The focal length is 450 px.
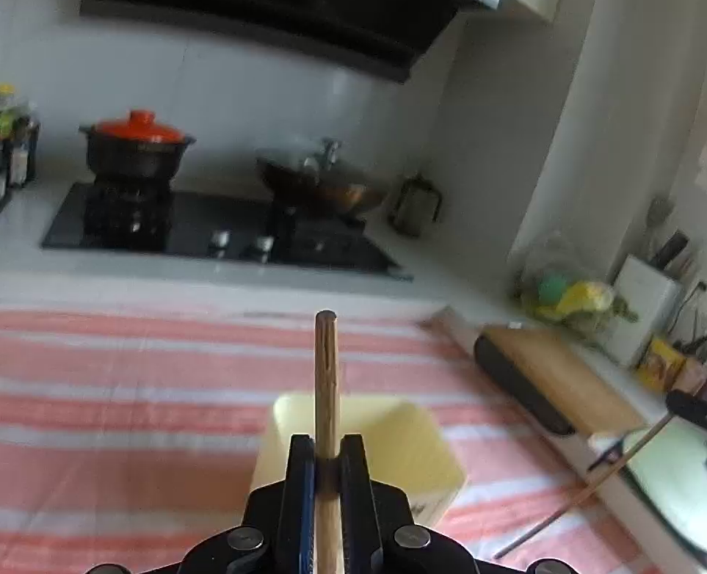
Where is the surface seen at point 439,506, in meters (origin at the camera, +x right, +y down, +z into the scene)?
(0.075, 0.182, 0.346)

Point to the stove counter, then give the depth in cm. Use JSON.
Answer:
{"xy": [209, 274], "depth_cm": 72.4}

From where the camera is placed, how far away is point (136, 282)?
0.634 metres

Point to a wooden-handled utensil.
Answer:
[327, 376]

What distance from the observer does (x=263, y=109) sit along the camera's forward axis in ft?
3.774

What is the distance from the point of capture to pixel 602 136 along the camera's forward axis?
3.355 ft

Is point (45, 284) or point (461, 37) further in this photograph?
point (461, 37)

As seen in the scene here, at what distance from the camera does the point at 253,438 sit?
1.628ft

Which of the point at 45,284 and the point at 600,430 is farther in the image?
the point at 600,430

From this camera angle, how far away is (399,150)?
1.375 m

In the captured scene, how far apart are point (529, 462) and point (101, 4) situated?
1.240m

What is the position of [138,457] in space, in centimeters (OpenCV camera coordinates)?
(-22.2, 17.3, 40.6)

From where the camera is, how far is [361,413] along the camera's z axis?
432 millimetres

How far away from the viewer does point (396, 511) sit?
0.287 ft

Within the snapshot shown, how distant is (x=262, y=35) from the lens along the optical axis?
98.1 centimetres

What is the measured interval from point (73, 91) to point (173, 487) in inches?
39.71

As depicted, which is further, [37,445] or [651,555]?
[651,555]

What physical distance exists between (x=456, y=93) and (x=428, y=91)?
89mm

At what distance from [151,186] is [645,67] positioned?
122.8 cm
